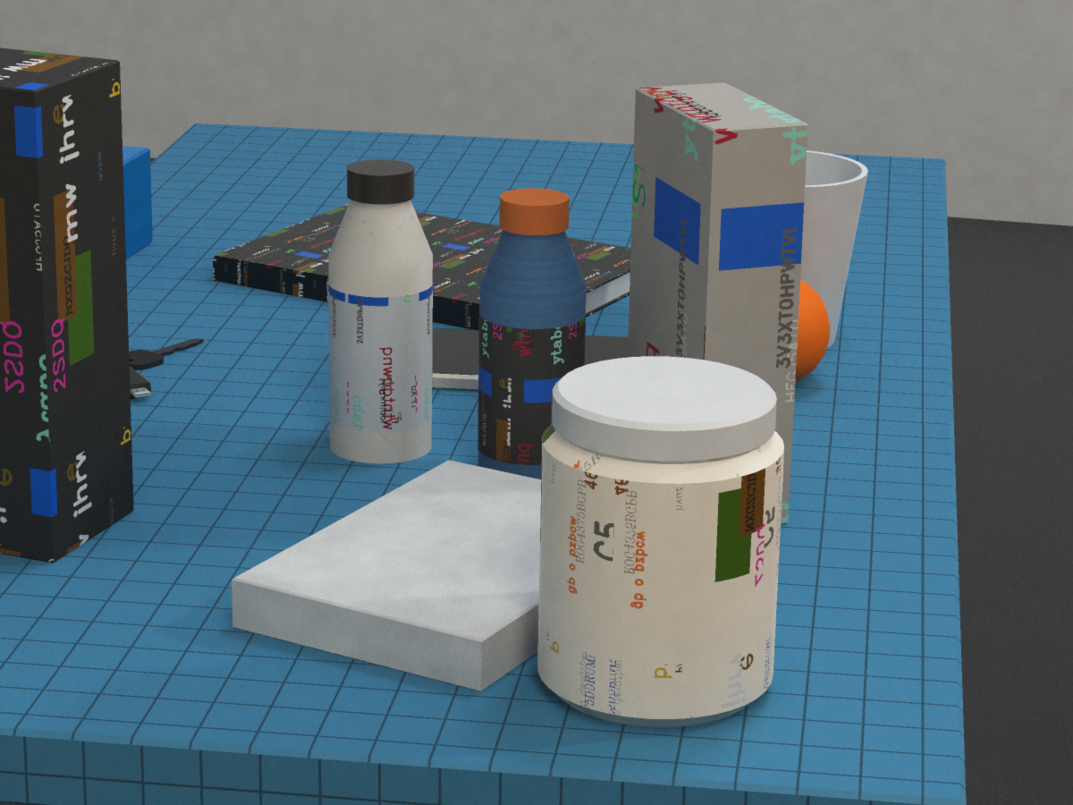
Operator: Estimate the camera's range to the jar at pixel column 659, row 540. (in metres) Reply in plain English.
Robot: The camera depth at the jar at pixel column 659, row 540 is 0.96 m.
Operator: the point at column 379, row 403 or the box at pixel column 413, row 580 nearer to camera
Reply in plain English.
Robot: Between the point at column 379, row 403 and the box at pixel column 413, row 580, the one more in the foreground is the box at pixel column 413, row 580.
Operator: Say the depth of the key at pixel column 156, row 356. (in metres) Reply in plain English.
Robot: Looking through the camera, the key at pixel column 156, row 356 is about 1.38 m away.
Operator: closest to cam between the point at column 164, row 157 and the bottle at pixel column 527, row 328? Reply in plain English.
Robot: Of the point at column 164, row 157 and the bottle at pixel column 527, row 328, the shallower in depth is the bottle at pixel column 527, row 328.
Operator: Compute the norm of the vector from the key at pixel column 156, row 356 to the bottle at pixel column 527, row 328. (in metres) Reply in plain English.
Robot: distance from the key at pixel column 156, row 356 to the bottle at pixel column 527, row 328 is roughly 0.27 m
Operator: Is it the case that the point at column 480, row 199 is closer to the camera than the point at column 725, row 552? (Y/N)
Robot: N
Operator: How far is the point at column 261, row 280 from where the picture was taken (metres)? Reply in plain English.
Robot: The point at column 261, row 280 has a depth from the camera of 1.50 m.
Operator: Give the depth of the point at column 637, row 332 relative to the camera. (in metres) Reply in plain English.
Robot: The distance between the camera and the point at column 637, row 332 comes out to 1.21 m.
